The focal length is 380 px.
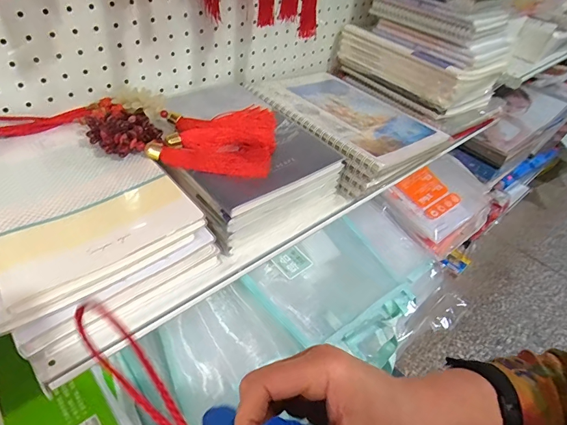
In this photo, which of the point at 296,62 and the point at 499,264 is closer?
the point at 296,62

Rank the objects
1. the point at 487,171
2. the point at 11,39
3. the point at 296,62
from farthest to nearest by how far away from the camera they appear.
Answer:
the point at 487,171 → the point at 296,62 → the point at 11,39

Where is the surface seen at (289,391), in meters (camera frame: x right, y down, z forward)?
(0.004, 0.105, 0.223)

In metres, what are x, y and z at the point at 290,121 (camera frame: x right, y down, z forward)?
(0.011, -0.130, 0.544)

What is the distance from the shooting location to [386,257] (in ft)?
2.271

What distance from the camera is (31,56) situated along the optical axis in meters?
0.436

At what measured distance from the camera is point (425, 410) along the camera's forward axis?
0.802ft

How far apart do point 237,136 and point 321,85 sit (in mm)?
308

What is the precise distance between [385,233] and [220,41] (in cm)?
44.6

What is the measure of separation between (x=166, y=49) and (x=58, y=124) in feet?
0.593

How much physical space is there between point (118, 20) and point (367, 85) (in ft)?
1.501

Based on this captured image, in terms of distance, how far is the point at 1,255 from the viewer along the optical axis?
329mm

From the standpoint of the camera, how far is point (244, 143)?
1.563 ft

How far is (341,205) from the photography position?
544mm

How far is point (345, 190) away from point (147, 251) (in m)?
0.297

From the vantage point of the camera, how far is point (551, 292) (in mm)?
1406

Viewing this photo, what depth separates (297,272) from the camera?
62.7 cm

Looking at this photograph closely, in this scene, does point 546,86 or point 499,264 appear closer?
point 546,86

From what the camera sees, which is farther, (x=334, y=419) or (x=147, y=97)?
(x=147, y=97)

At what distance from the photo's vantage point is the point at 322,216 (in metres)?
0.522

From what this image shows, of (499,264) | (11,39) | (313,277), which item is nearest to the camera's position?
(11,39)

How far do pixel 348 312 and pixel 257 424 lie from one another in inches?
15.79

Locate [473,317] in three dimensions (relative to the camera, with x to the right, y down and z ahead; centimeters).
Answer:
(65.9, 36.4, 131.2)
